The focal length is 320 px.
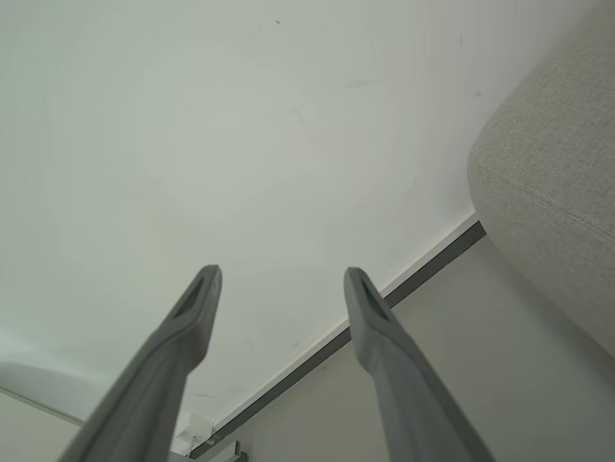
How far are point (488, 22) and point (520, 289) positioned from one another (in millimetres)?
435

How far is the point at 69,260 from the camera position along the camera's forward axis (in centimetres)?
62.1

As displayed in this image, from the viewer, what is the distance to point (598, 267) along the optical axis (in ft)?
0.738

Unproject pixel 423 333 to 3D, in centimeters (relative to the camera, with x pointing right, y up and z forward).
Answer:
(22.7, -20.2, 62.8)

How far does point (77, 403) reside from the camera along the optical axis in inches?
32.51

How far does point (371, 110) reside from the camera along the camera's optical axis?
54.4 cm

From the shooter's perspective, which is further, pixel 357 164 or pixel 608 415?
pixel 357 164

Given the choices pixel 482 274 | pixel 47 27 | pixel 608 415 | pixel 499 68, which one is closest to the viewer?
pixel 608 415

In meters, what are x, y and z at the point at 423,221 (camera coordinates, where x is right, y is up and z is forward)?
(0.235, 0.020, 0.652)

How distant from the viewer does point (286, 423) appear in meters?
0.774

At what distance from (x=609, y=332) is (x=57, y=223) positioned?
2.661 feet

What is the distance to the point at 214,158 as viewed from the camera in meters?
0.554

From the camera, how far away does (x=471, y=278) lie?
2.031 ft

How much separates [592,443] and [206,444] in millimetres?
920

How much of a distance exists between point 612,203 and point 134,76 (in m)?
0.598

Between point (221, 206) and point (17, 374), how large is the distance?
76.4 centimetres

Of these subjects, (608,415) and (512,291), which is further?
(512,291)

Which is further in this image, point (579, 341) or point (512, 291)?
point (512, 291)

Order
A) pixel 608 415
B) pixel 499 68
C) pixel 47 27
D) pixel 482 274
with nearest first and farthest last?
pixel 608 415 < pixel 47 27 < pixel 499 68 < pixel 482 274

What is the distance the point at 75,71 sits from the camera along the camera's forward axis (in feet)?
1.525

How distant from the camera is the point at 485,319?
1.809 ft

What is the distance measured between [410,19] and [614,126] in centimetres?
37.0

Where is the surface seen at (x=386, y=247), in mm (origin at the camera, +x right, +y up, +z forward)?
(165, -35, 673)
